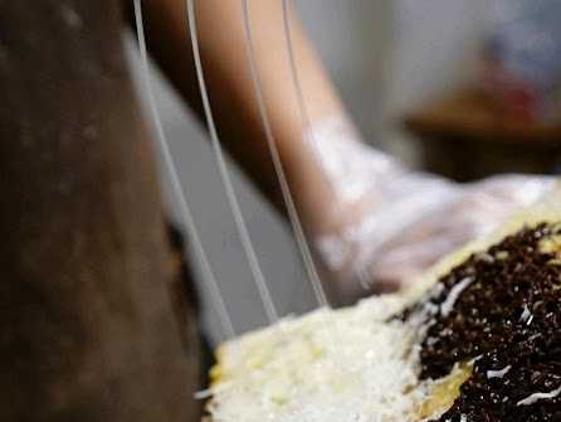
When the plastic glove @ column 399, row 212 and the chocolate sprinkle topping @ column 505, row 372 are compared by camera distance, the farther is the plastic glove.
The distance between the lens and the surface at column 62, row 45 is 688 millimetres.
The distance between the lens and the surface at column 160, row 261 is 766 millimetres.
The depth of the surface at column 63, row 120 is 697 millimetres.
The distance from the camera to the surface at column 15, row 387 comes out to 712 millimetres.
